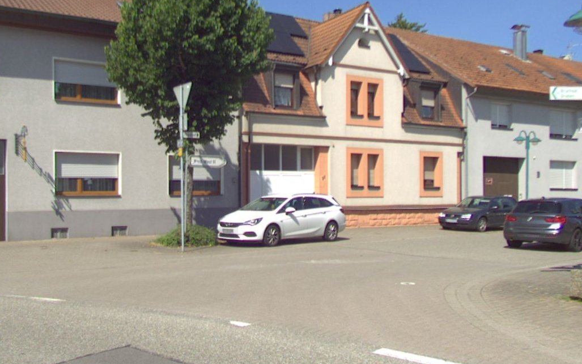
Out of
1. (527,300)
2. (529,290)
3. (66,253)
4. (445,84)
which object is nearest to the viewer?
(527,300)

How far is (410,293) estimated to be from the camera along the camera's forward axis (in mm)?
8249

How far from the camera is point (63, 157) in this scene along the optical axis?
58.3 ft

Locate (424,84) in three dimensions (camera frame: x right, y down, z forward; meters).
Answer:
(6.03, -4.39, 27.58)

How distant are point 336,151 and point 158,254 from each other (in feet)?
40.8

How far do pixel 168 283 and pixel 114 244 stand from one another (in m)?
7.60

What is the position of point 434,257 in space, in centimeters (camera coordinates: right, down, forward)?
(332, 174, 1396)

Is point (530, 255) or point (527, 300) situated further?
point (530, 255)

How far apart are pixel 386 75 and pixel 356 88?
5.56ft

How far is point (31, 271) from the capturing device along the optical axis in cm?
1052

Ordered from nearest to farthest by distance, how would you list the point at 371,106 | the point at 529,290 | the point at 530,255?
the point at 529,290 → the point at 530,255 → the point at 371,106

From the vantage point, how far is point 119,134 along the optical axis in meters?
18.7

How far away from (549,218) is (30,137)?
15.0 metres

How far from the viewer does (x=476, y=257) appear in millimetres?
13822

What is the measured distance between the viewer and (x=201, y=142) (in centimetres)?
1752

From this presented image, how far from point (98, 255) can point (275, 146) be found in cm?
1110

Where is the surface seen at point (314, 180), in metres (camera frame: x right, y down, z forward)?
(0.93, -0.07, 24.15)

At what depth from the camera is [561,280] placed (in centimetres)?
976

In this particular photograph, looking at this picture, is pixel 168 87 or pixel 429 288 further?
pixel 168 87

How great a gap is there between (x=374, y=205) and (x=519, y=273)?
578 inches

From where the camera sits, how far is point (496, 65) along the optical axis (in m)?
33.8

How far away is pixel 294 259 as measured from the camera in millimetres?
12705
